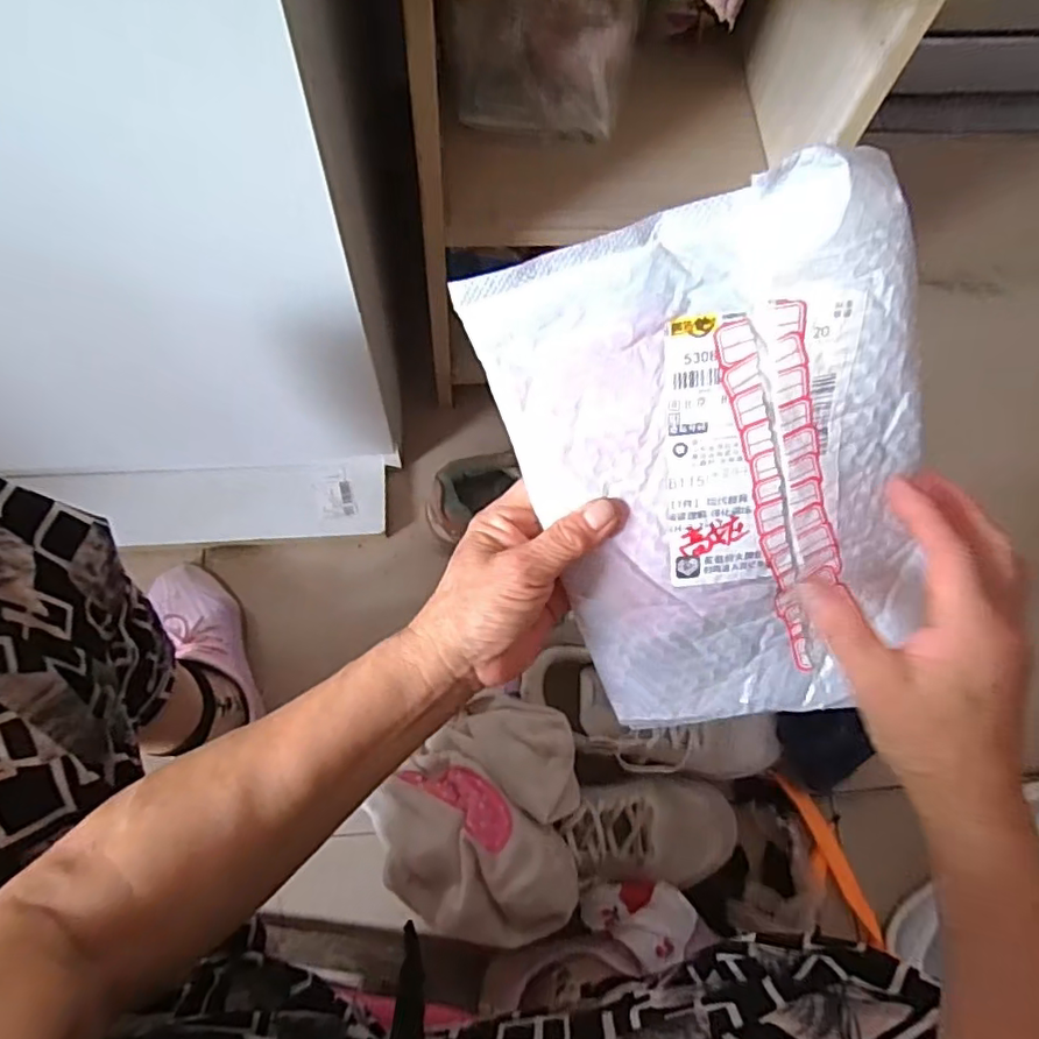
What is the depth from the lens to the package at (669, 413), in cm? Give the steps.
Edges: (665, 213), (850, 708)
True span parallel to the image plane ≈ 24.5 cm
Span in the image = sqrt((850 - 665)^2 + (708 - 213)^2) = 528 px
Focal length ≈ 680 px
Distance = focal length * true span / span in the image = 680 * 24.5 / 528 = 31.6 cm
